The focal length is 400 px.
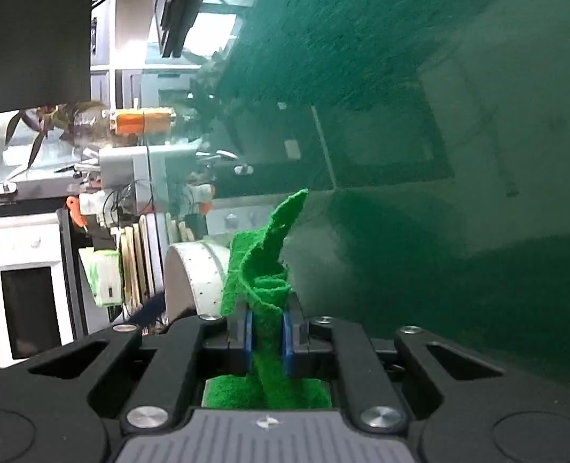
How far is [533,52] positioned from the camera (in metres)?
0.084

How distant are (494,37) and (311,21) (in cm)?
10.6

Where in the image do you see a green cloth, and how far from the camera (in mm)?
[263,273], 147 mm

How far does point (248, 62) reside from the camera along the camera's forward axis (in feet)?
0.813

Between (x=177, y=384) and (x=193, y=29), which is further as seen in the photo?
(x=193, y=29)

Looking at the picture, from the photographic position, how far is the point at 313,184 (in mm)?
197

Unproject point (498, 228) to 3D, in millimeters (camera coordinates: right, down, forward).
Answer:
(63, 0, 106)

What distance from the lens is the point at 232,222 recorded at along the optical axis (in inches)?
12.26

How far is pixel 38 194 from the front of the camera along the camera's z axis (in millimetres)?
1183

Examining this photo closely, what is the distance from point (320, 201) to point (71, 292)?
44.30 inches

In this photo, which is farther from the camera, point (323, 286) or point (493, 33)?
point (323, 286)

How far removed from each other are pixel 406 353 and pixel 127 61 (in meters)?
1.806

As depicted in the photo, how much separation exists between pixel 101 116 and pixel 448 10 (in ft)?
2.792

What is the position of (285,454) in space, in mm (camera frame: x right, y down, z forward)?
(0, 32, 51)

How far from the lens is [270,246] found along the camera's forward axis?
0.148 m

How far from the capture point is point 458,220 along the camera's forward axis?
0.120m

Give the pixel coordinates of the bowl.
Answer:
(196, 279)

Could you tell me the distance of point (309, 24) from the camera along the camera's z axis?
178 millimetres

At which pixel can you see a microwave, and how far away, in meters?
(28,311), 1.042 meters

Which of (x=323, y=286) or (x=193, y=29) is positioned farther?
(x=193, y=29)
